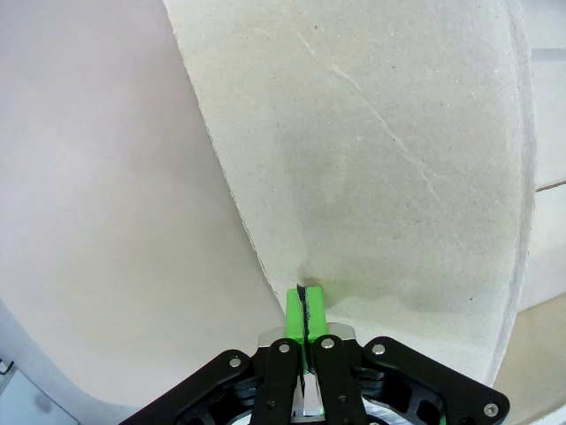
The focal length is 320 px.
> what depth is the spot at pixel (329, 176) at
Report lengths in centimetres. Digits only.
12.0
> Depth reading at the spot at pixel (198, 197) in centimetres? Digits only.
19.8
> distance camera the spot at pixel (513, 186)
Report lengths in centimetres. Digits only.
8.6
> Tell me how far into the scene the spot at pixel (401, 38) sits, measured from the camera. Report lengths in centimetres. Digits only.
8.1
